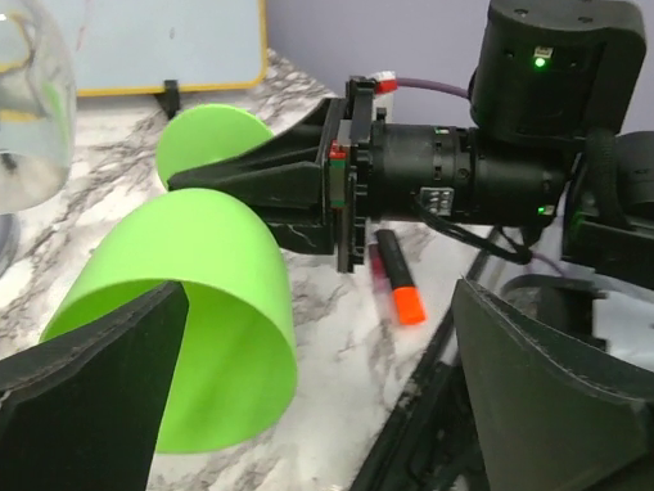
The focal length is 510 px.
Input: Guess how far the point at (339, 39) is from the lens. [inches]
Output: 26 in
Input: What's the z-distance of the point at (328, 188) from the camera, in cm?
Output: 25 cm
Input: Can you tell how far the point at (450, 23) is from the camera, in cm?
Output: 57 cm
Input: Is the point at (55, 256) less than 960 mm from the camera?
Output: yes
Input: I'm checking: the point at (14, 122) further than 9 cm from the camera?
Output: yes
